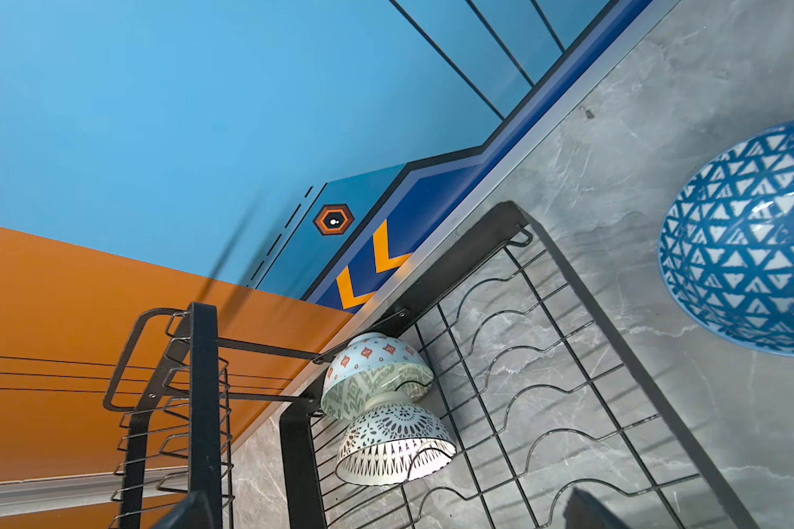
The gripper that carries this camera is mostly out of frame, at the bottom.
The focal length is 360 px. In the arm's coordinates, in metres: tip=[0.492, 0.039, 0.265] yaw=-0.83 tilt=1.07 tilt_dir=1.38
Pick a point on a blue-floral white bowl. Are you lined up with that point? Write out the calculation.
Blue-floral white bowl: pixel (784, 240)
Spot straight below the gripper: (635, 459)
Gap right in the image ≈ 0.100 m
Gap up in the image ≈ 0.120 m
Image right, in the arm's axes = (cos(yaw), sin(yaw)) = (cos(-0.83), sin(-0.83)) = (0.675, -0.738)
Image up, in the arm's axes = (-sin(yaw), cos(yaw)) = (0.738, 0.675)
Move = gap right * image right + gap up * image up = 0.100 * (0.675, -0.738) + 0.120 * (0.738, 0.675) = (0.156, 0.007) m
New position = tip + move = (0.492, 0.039) + (0.156, 0.007) = (0.648, 0.046) m
Length of the move = sqrt(0.156^2 + 0.007^2) = 0.156 m
Lined up (within 0.02 m)? 0.156 >= 0.02, so no
